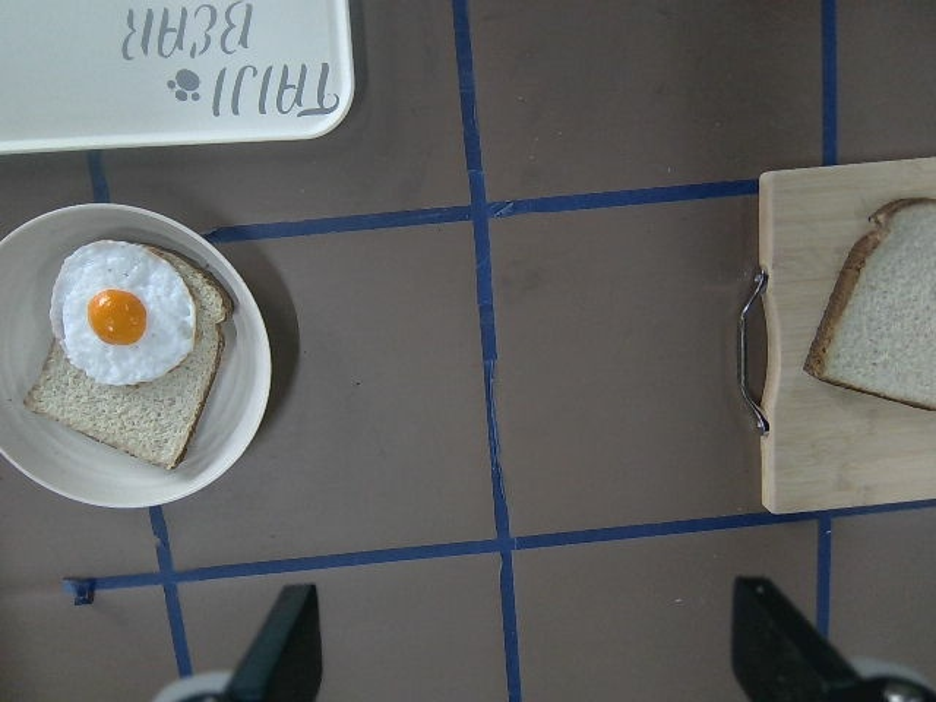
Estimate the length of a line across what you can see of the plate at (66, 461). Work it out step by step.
Physical size ≈ 19.6 cm
Opposite edges: (136, 208), (136, 506)
Size in pixels = 506 - 208 = 298 px
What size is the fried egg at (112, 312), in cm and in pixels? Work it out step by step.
Physical size ≈ 9.2 cm
Opposite edges: (50, 312), (195, 312)
Size in pixels = 195 - 50 = 145 px
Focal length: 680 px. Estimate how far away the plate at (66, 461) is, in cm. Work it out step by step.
Depth = focal length · physical size / size in pixels = 680 · 19.6 / 298 = 44.7 cm
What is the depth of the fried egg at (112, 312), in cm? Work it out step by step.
Depth = focal length · physical size / size in pixels = 680 · 9.2 / 145 = 43.1 cm
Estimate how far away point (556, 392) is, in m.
0.474
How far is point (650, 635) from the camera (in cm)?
50.9
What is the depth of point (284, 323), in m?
0.461
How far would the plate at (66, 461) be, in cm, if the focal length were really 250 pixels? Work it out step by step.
Depth = focal length · physical size / size in pixels = 250 · 19.6 / 298 = 16.4 cm
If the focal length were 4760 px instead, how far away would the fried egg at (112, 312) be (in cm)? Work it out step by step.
Depth = focal length · physical size / size in pixels = 4760 · 9.2 / 145 = 302.0 cm
